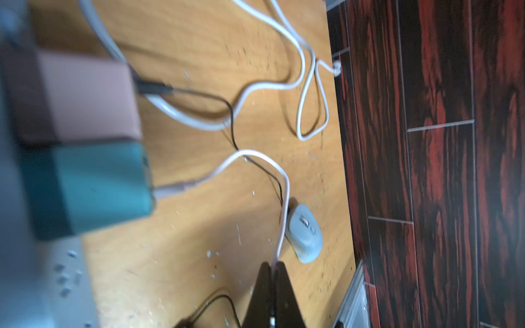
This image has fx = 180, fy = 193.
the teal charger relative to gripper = 9cm left; 4cm up; 1cm forward.
